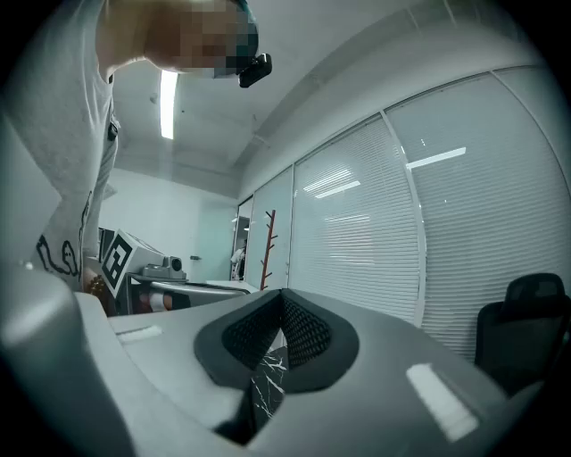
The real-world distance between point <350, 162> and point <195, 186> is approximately 3.65 m.
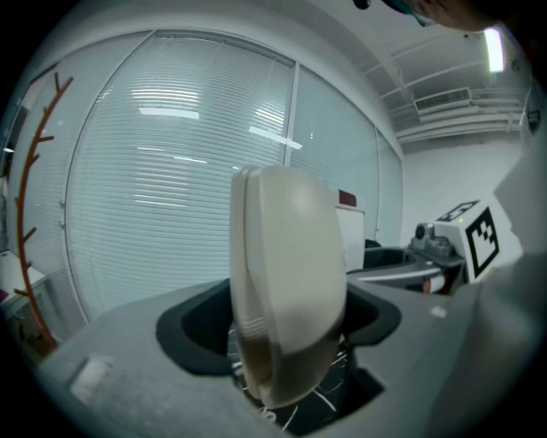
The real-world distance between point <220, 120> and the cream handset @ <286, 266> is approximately 0.76 m.
